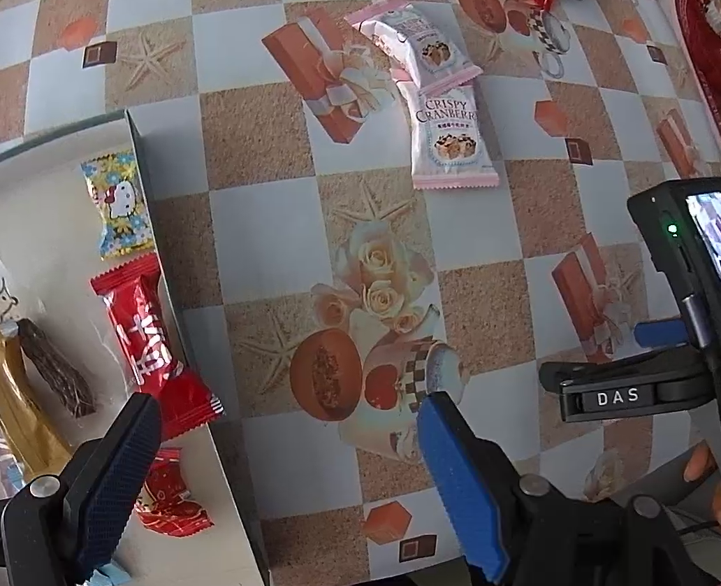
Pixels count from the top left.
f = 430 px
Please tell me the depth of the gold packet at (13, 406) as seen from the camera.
Approx. 17.0 centimetres
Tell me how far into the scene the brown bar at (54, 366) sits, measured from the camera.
Approx. 18.9 centimetres
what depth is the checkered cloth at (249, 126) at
Approx. 23.7 centimetres
